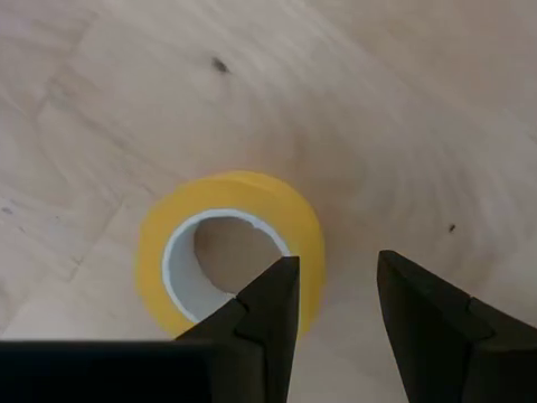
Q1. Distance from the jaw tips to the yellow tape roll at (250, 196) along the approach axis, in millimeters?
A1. Around 14 millimeters to go.

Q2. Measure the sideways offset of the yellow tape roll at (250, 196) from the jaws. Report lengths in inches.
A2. For the yellow tape roll at (250, 196): 1.1 inches to the left.

